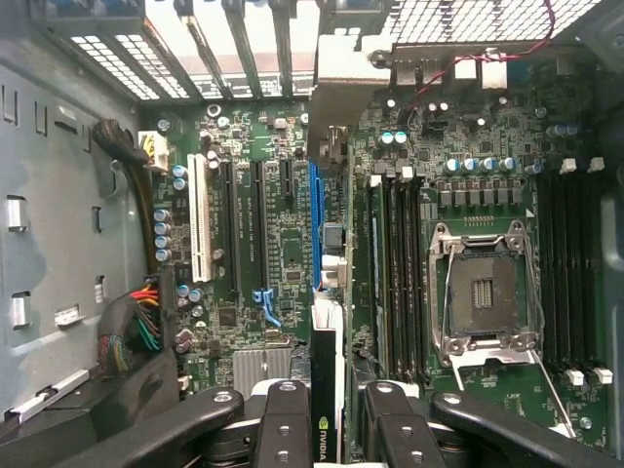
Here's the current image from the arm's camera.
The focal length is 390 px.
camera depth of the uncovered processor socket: 274 millimetres
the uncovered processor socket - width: 76 millimetres
